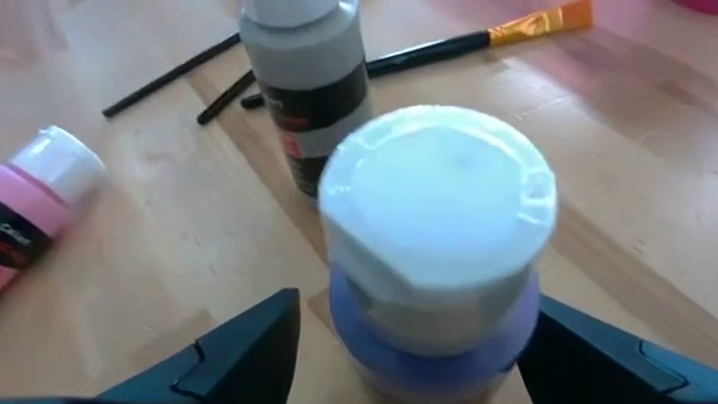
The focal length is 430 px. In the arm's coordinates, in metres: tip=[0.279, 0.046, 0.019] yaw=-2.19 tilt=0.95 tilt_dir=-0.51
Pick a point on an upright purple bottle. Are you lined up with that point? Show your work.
Upright purple bottle: at (435, 285)
Where the gripper would land if it went straight down: (414, 308)
Offset right in the image ≈ 0.005 m
Offset up in the image ≈ -0.021 m (measured parallel to the ground, though from here the point appears above the landing spot)
Image right, in the arm's axes = (cos(yaw), sin(yaw)) = (cos(-2.19), sin(-2.19)) = (-0.580, -0.814)
Image up, in the arm's axes = (-sin(yaw), cos(yaw)) = (0.814, -0.580)
Move = offset right × image right + offset up × image up = 0.005 × (-0.580, -0.814) + (-0.021) × (0.814, -0.580) = (-0.020, 0.008) m
Target = tip + move = (0.279, 0.046) + (-0.020, 0.008) = (0.259, 0.054) m
Length of the move = √((-0.020)² + 0.008²) = 0.022 m
Lined up (within 0.02 m)? 0.022 ≥ 0.02, so no
